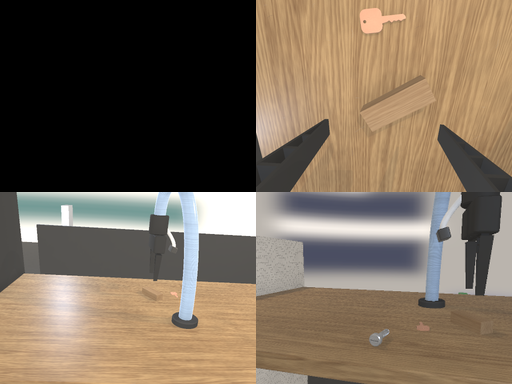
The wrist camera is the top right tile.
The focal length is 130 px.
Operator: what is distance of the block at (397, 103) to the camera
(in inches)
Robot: It's about 7.0 in away.
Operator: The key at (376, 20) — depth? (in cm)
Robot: The depth is 17.1 cm.
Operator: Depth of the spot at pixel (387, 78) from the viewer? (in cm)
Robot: The spot at pixel (387, 78) sits about 19.6 cm away.
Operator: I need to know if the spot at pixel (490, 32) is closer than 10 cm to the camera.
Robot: No.
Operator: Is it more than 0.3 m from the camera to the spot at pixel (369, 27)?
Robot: No.
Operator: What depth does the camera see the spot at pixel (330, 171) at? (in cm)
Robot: I'd say 25.1 cm.
